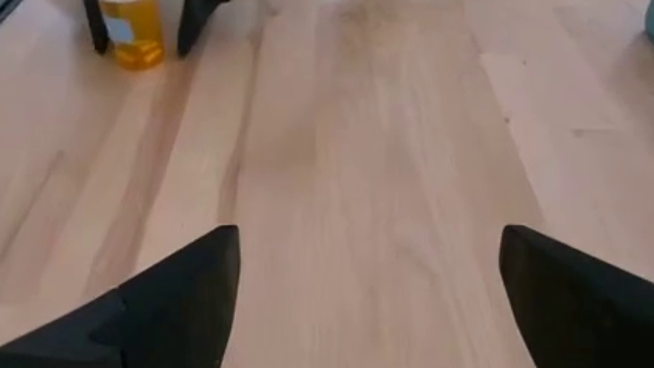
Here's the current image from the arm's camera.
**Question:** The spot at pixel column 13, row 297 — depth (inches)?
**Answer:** 10.0 in

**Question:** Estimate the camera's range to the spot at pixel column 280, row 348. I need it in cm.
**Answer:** 24.2 cm

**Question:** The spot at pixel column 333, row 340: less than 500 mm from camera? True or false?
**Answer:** true

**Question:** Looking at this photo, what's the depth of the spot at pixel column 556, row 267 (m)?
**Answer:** 0.085 m

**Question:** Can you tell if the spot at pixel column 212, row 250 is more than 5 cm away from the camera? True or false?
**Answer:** true

